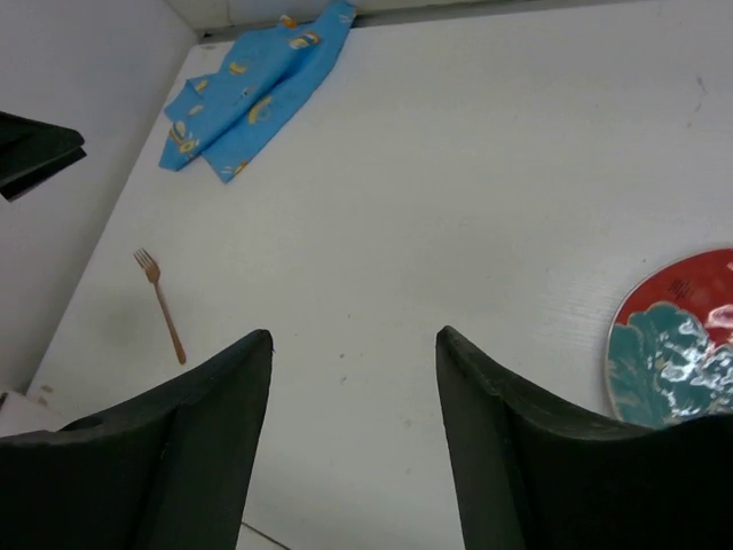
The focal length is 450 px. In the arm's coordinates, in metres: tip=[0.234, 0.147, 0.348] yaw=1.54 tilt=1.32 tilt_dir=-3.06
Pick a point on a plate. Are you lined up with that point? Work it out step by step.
Plate: pixel (670, 338)
Spot straight below the gripper: (506, 430)
Error right in the picture ≈ 0.150 m
Error up in the picture ≈ 0.067 m
Picture right, in the arm's axes = (cos(yaw), sin(yaw)) = (cos(1.54), sin(1.54)) = (0.031, 1.000)
Picture up, in the arm's axes = (-sin(yaw), cos(yaw)) = (-1.000, 0.031)
Move = error right × picture right + error up × picture up = 0.150 × (0.031, 1.000) + 0.067 × (-1.000, 0.031) = (-0.062, 0.152) m
Goal = tip + move = (0.234, 0.147) + (-0.062, 0.152) = (0.172, 0.299) m
Length of the move = √((-0.062)² + 0.152²) = 0.164 m
Lined up (within 0.02 m)? 0.164 ≥ 0.02, so no
